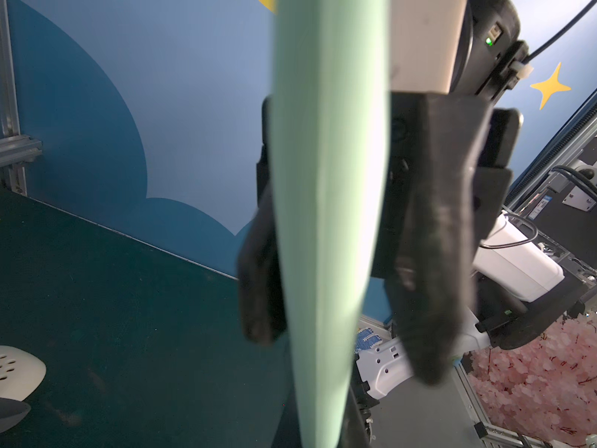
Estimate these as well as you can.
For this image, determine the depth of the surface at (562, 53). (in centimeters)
Roughly 45.9cm.
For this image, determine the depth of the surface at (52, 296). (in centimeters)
Roughly 42.6cm.
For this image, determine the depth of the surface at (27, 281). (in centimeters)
Roughly 42.8cm.
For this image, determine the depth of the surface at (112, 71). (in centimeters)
Roughly 48.2cm.
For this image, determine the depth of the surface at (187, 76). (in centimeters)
Roughly 48.0cm.
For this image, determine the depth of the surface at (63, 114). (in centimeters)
Roughly 51.7cm.
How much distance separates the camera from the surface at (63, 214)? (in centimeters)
I'd estimate 55.6cm.
